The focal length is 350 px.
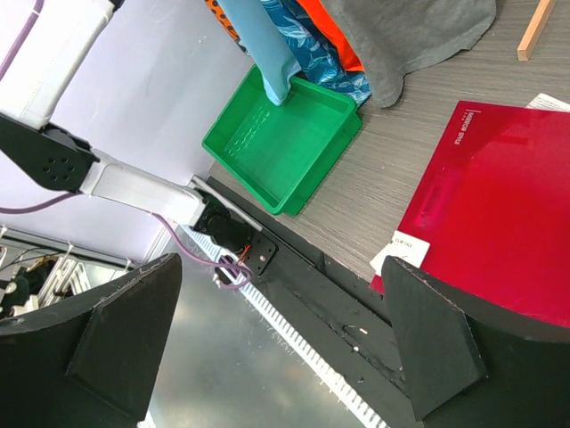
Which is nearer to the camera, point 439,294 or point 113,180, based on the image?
point 439,294

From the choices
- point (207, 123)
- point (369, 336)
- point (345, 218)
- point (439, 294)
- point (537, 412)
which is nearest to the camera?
point (537, 412)

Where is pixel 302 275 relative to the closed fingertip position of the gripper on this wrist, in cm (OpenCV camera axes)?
(3.1, 9.1, 47.0)

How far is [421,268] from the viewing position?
484 mm

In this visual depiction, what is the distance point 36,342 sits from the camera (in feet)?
0.207

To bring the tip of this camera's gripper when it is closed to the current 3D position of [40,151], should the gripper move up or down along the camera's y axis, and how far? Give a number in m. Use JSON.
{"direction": "up", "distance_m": 0.095}

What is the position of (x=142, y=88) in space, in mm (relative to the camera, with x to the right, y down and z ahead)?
(-332, -289, 802)

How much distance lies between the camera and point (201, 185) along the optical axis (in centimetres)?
92.8

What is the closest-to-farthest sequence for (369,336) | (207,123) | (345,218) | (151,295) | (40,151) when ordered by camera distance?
1. (151,295)
2. (40,151)
3. (369,336)
4. (345,218)
5. (207,123)

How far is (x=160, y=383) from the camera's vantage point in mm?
753

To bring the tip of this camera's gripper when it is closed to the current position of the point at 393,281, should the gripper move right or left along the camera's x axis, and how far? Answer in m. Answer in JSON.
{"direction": "right", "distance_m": 0.044}

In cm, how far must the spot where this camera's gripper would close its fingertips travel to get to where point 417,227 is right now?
40.5

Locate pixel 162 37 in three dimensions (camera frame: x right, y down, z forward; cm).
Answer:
(-28.0, -39.8, 78.1)

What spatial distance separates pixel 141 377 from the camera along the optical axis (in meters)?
0.109

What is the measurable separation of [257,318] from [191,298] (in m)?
0.213

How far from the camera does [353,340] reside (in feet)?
1.710

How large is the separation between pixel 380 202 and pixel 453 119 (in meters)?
0.165

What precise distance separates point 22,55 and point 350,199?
49.0 centimetres

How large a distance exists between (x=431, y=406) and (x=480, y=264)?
0.400 m

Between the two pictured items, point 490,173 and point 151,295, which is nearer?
point 151,295

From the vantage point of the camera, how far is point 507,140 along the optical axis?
47.1 cm

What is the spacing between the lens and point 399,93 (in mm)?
595

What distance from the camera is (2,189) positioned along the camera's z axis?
71.2cm

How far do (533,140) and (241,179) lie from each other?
1.643 feet

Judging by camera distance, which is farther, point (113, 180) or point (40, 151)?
point (113, 180)

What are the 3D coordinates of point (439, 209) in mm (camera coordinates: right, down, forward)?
(219, -7, 496)

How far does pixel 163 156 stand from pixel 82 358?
2.889 ft
